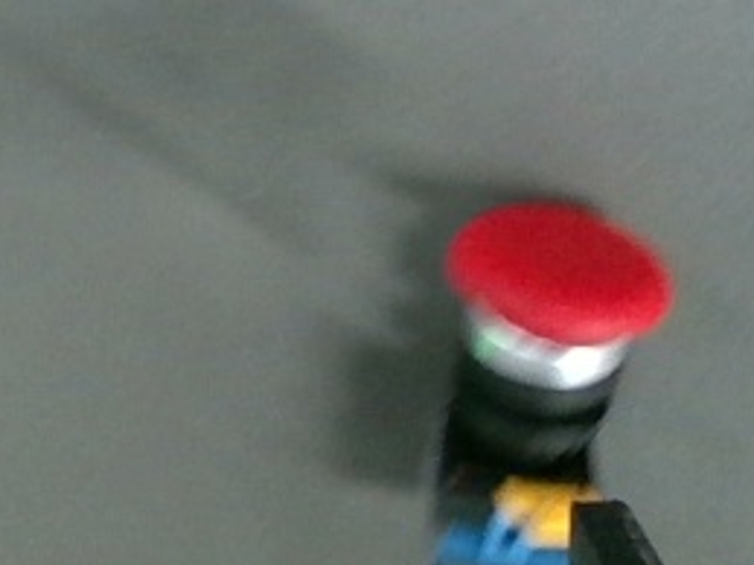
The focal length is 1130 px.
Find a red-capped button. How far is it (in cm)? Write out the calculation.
Pixel: (551, 269)
Endpoints: (468, 225), (660, 321)
Size in the image = sqrt((660 - 468)**2 + (321 - 225)**2) = 215 px
Physical size ~ 3.7 cm
Depth = focal length * physical size / size in the image = 1130 * 3.7 / 215 = 19.4 cm
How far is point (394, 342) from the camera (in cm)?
23.5
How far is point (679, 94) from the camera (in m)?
0.20
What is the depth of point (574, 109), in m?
0.21
